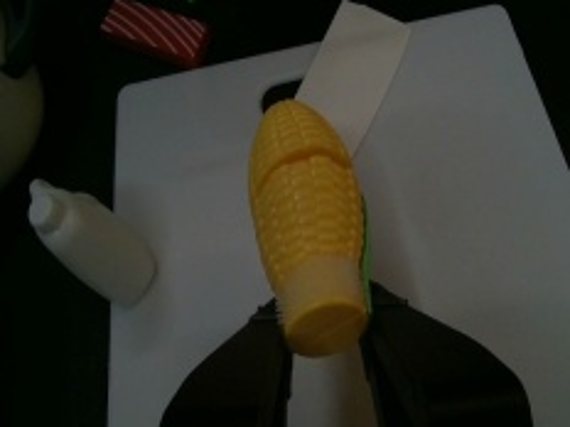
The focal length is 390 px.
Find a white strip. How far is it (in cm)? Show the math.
Location: (364, 57)
Edge pixels: (314, 57), (384, 92)
Size in pixels = sqrt((384 - 314)^2 + (92 - 57)^2) = 78 px
Physical size ≈ 5.1 cm
Distance = focal length * physical size / size in pixels = 390 * 5.1 / 78 = 25.5 cm
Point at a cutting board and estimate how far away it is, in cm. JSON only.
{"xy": [504, 195], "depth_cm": 22.2}
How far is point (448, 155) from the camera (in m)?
0.23
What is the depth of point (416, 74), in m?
0.25
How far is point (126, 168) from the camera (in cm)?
24.5
